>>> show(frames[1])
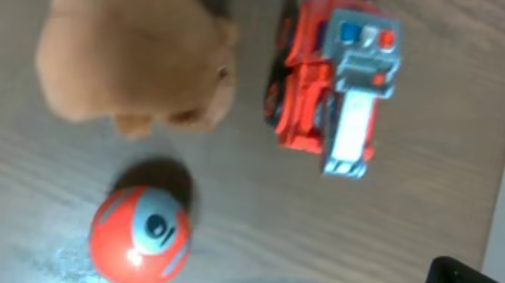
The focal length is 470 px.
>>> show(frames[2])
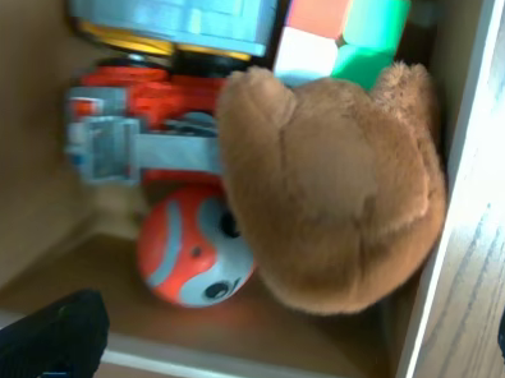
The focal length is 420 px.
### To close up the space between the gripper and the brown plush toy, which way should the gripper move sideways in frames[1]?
left

